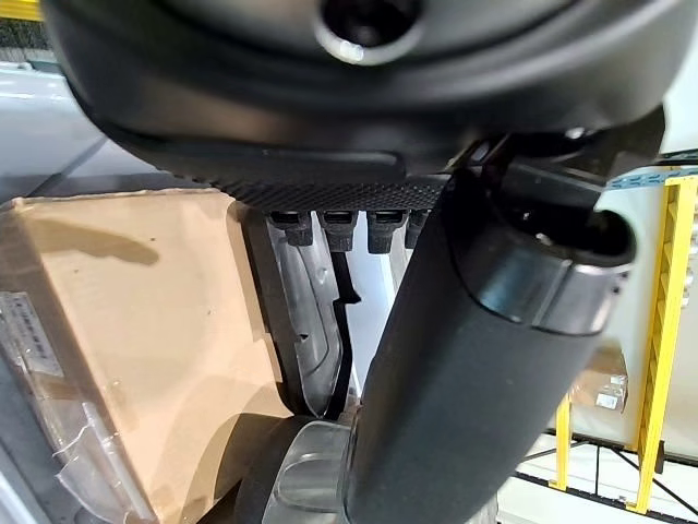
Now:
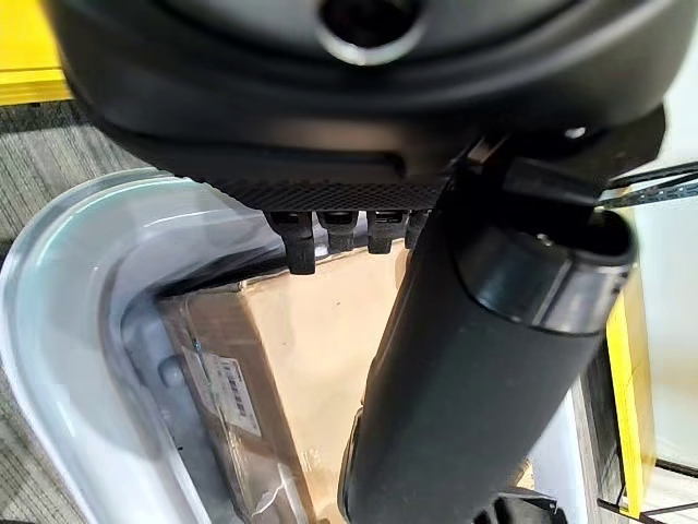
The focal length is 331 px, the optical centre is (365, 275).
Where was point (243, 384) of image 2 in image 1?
[38, 322]
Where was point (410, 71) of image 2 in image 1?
on the gripper
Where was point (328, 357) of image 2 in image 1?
[141, 292]
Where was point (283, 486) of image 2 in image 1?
[90, 424]
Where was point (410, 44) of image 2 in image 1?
on the gripper
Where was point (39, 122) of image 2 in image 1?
out of view
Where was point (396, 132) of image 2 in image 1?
on the gripper
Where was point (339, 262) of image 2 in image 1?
[156, 198]
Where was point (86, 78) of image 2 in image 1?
on the gripper
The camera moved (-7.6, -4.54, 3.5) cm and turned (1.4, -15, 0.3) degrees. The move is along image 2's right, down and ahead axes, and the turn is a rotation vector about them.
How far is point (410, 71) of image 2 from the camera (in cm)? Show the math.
Match in image 1: it moves with the camera, so can't triangulate
Estimated depth ≈ 4.3 cm
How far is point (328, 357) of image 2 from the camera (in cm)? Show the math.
Match in image 1: (141, 292)
Lens distortion: small
Corrected for the turn = (141, 292) rotated by (-1.4, 15, -0.3) degrees = (250, 298)
Shift in x = 250 − 328 = -78 px
Pixels from centre = 250 − 365 = -115 px
Depth = (focal length × move right − pixels from centre × move ahead) ÷ shift = (331 × (-7.6) − (-115) × 3.5) ÷ (-78) = (-2515.6 − (-402.5)) ÷ (-78) = -2113.1 ÷ (-78) = 27.1 cm
